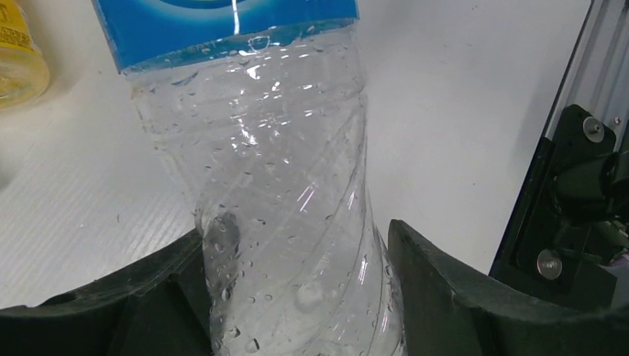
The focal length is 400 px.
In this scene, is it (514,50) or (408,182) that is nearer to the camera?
(408,182)

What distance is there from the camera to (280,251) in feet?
0.353

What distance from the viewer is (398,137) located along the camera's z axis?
37.2 cm

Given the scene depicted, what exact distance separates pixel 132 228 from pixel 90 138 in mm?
77

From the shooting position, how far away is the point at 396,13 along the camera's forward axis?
1.305ft

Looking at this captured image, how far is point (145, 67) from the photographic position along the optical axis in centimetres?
9.1

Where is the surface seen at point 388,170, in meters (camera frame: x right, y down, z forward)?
(0.068, -0.007, 0.364)

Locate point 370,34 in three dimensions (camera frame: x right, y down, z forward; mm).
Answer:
(55, -139, 385)

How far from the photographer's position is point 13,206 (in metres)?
0.284

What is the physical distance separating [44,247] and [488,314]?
1.028 ft

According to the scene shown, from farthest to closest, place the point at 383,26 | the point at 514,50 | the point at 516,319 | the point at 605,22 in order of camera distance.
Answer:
the point at 605,22, the point at 514,50, the point at 383,26, the point at 516,319

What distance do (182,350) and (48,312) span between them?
3.9 centimetres

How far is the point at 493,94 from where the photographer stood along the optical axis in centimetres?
41.2

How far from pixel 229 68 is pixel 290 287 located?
0.192 feet

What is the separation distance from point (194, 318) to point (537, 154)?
16.30 inches

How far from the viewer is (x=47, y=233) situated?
286 millimetres

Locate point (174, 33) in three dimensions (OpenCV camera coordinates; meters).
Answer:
(-0.030, -0.031, 0.087)

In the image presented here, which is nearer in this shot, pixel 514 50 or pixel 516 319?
pixel 516 319

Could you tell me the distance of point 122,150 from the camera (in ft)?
1.014

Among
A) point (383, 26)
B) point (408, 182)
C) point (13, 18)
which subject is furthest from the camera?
point (383, 26)

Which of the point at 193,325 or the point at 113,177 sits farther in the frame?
the point at 113,177

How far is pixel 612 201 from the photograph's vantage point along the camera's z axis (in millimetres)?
330

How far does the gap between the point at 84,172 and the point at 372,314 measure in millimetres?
269
